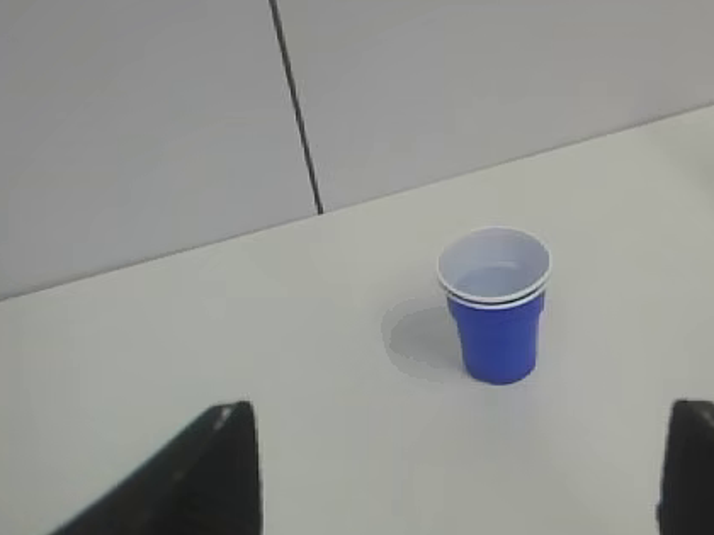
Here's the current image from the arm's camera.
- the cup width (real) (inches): 2.3
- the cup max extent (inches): 3.9
